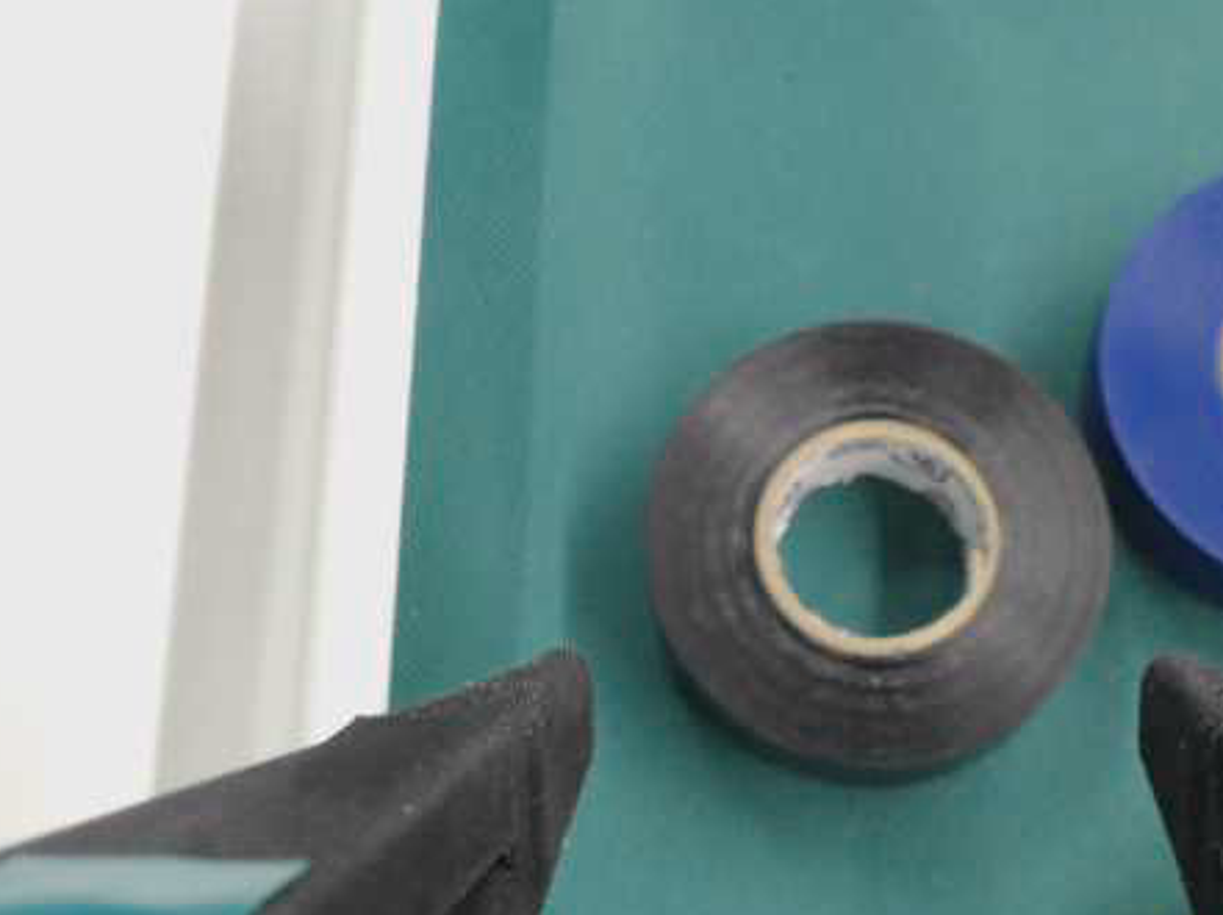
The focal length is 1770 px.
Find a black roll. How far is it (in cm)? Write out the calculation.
Location: (833, 403)
Opposite edges: (707, 391), (1042, 698)
Apparent size = √((1042 − 707)² + (698 − 391)²) = 454 px
Physical size ≈ 6.9 cm
Depth = focal length × physical size ÷ apparent size = 1770 × 6.9 ÷ 454 = 26.9 cm
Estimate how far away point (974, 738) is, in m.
0.258
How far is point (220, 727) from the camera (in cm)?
26.3
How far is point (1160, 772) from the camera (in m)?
0.158
